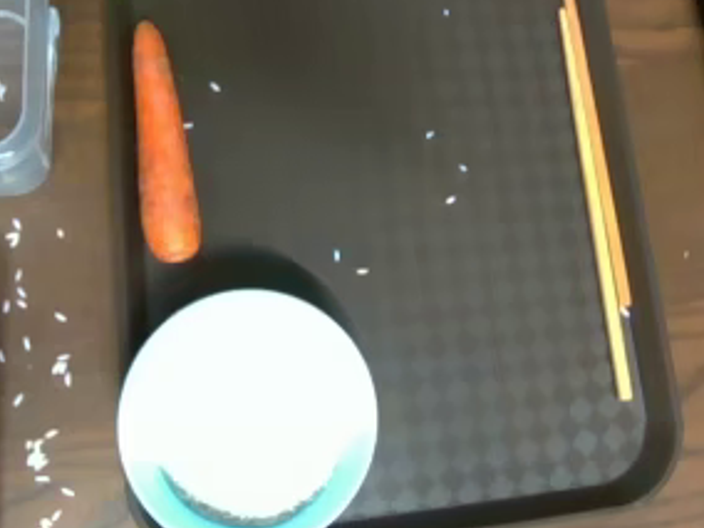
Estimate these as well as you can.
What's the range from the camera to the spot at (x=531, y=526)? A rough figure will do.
~44 centimeters
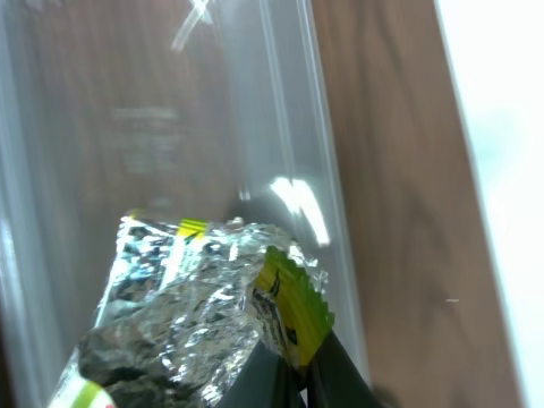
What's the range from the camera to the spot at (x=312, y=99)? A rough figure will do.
~29 centimeters
